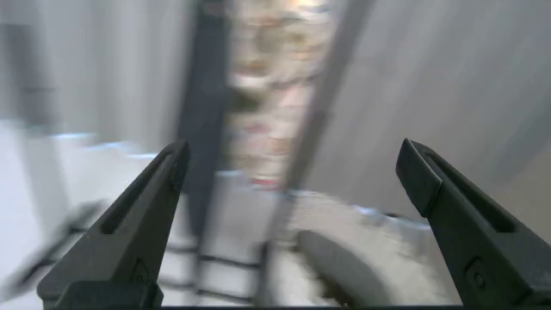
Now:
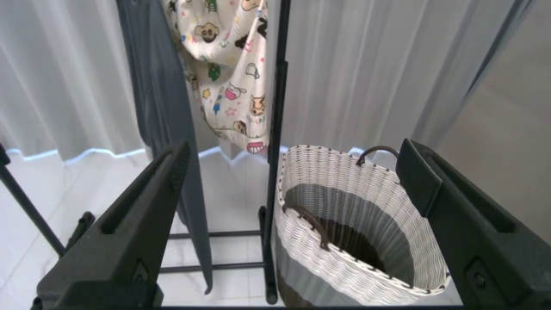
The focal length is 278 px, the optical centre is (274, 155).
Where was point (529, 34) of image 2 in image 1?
out of view
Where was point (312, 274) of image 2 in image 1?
out of view
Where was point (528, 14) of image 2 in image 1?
out of view
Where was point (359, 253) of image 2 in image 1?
out of view
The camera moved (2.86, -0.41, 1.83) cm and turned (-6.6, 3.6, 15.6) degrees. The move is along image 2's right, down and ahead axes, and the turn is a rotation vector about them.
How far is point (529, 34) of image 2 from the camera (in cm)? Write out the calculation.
In image 1: out of view, so can't triangulate
Estimated depth: about 100.3 cm
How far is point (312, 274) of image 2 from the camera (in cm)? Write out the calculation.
In image 1: out of view, so can't triangulate
Estimated depth: about 69.0 cm
